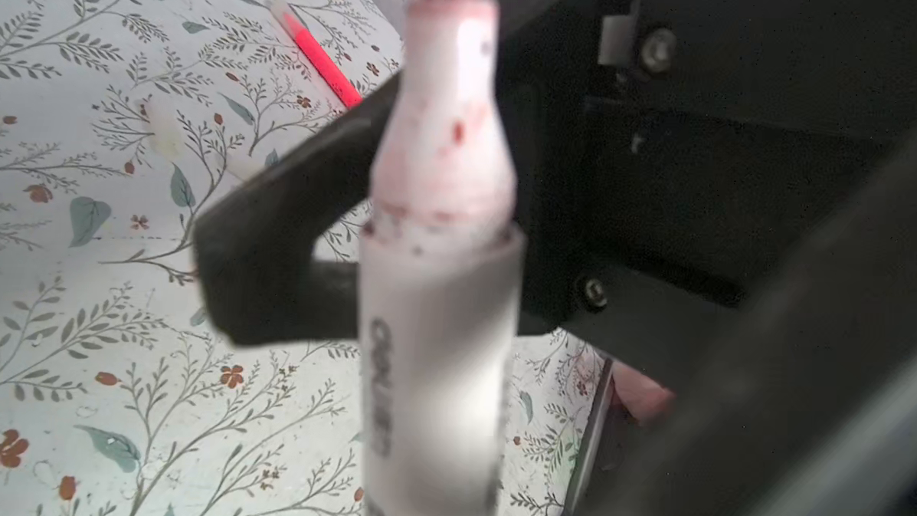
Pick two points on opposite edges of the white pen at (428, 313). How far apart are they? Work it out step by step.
Physical size ≈ 1.5 cm
Edges: (359, 307), (516, 321)
Size in pixels = sqrt((516 - 359)^2 + (321 - 307)^2) = 158 px
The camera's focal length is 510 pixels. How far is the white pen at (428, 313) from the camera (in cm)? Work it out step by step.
Depth = focal length * physical size / size in pixels = 510 * 1.5 / 158 = 4.8 cm
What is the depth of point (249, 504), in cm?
27.0
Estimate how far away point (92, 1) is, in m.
0.36
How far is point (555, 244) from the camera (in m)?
0.11
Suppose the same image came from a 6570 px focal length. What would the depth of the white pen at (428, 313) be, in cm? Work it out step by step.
Depth = focal length * physical size / size in pixels = 6570 * 1.5 / 158 = 62.4 cm
